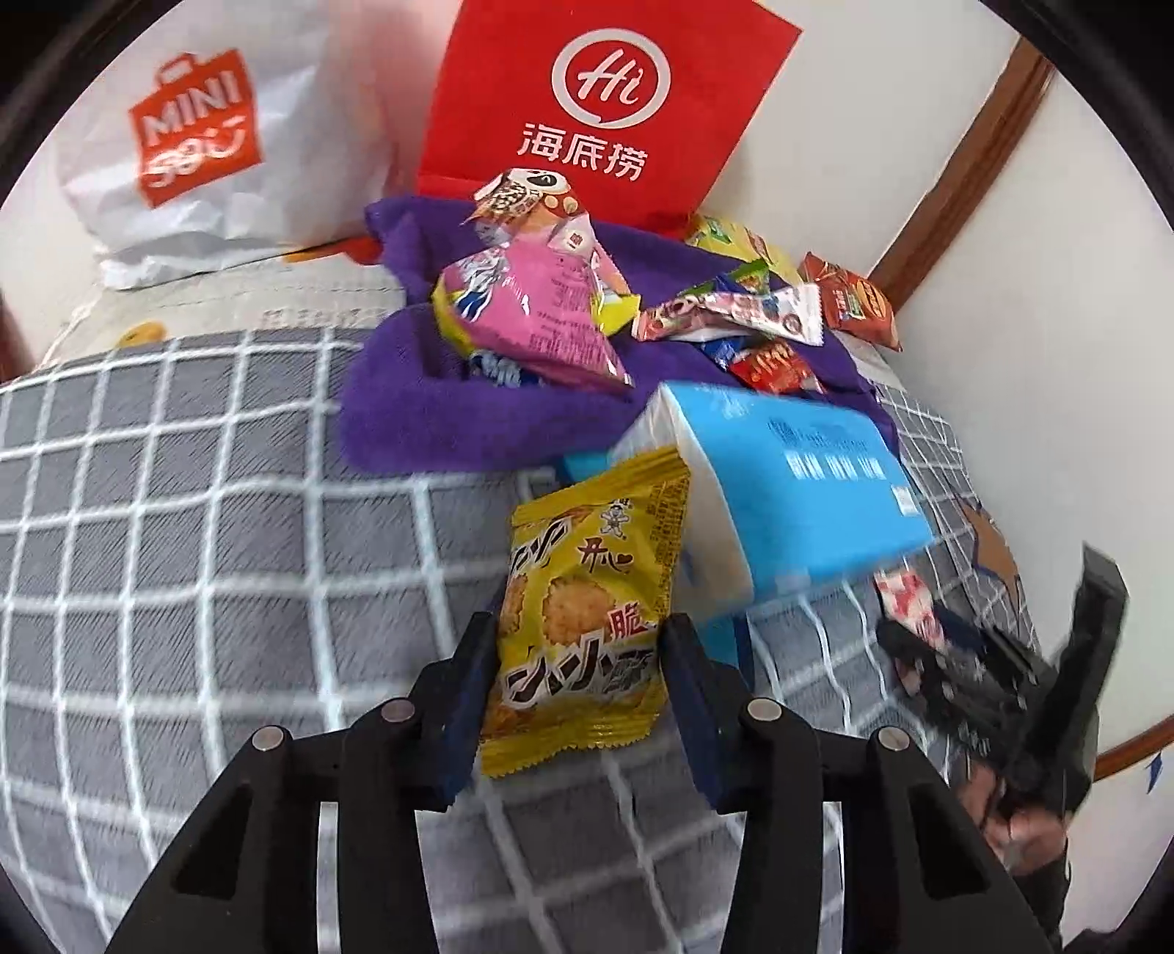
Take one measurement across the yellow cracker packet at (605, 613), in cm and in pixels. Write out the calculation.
True span ≈ 4.2 cm
Endpoints: (503, 603), (662, 620)
Span in pixels = √((662 - 503)² + (620 - 603)²) = 160 px
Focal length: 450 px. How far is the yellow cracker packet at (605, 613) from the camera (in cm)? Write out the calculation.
Distance = focal length · true span / span in pixels = 450 · 4.2 / 160 = 11.8 cm
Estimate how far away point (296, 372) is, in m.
0.167
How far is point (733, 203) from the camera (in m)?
0.417
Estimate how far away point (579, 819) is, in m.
0.120
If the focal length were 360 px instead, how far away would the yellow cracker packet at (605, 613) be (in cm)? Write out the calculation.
Distance = focal length · true span / span in pixels = 360 · 4.2 / 160 = 9.4 cm
